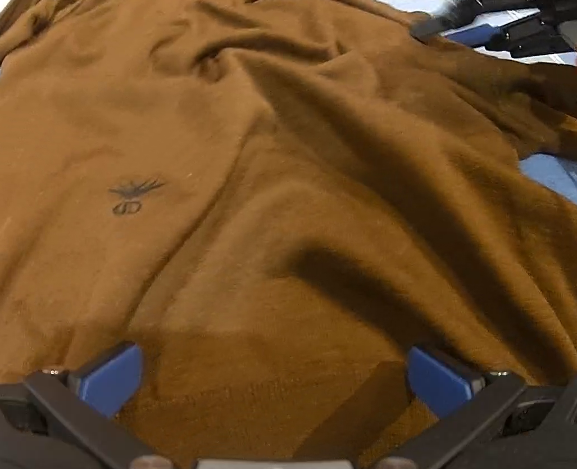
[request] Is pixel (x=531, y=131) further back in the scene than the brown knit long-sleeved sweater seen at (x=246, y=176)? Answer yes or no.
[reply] yes
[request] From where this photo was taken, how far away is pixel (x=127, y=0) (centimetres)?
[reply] 24.7 centimetres
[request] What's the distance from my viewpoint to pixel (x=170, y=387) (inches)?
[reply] 5.1 inches
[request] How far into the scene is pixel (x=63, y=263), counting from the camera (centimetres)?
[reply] 14.8 centimetres
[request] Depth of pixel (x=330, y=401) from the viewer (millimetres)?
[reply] 134 millimetres
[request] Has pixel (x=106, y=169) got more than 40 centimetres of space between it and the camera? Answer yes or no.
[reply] no
